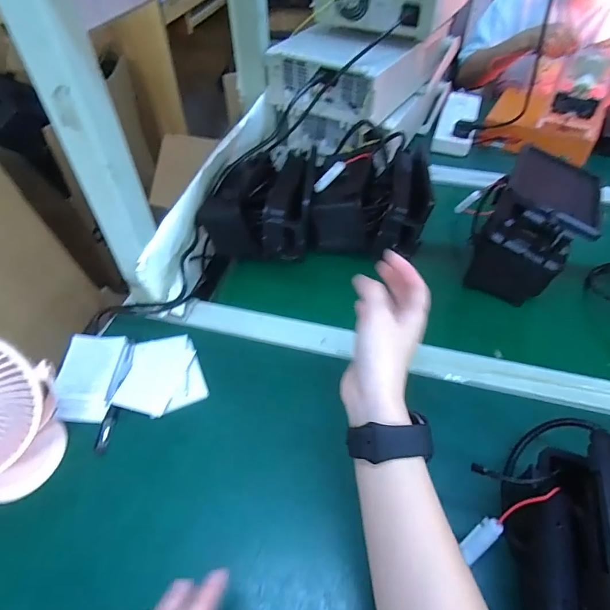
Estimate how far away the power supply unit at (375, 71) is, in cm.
78.2
